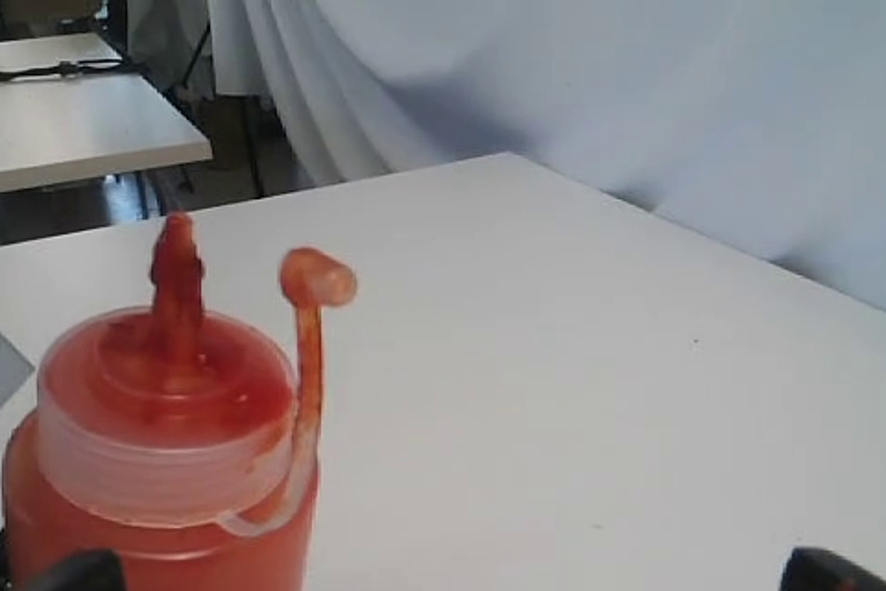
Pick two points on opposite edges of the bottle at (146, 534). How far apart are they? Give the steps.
Physical span ~ 6.7 cm
Edge pixels: (3, 509), (303, 563)
Span in pixels = sqrt((303 - 3)**2 + (563 - 509)**2) = 305 px
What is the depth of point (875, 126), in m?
0.571
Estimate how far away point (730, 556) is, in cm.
40.5
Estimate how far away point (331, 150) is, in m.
1.582
